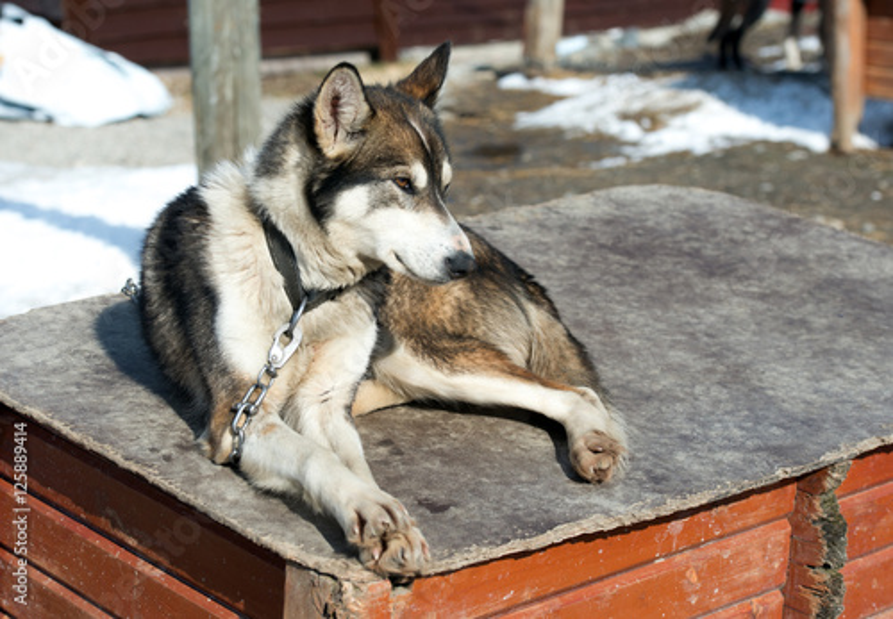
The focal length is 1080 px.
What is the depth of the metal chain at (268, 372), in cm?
254.9
